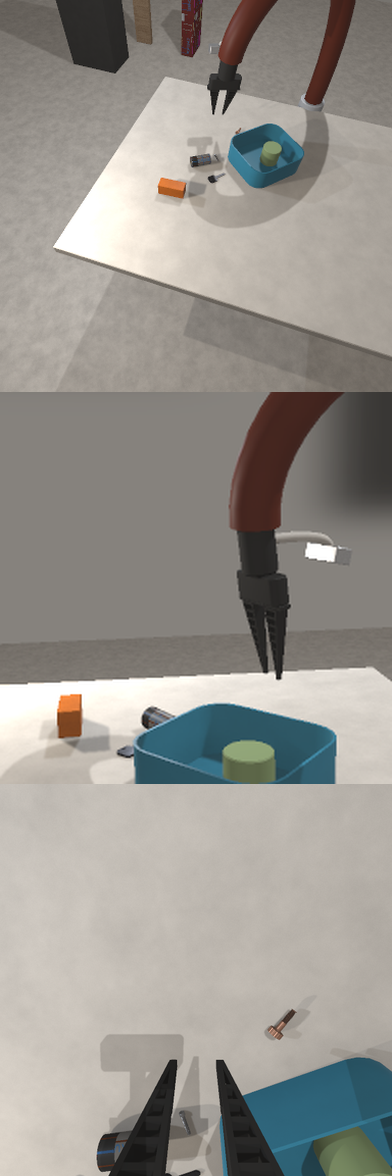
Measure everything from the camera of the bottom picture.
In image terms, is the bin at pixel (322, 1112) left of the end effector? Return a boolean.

False

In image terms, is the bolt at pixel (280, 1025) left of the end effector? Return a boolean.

False

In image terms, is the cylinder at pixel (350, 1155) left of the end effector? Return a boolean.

False

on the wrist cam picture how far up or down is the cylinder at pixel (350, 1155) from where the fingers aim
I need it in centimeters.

11.8 cm down

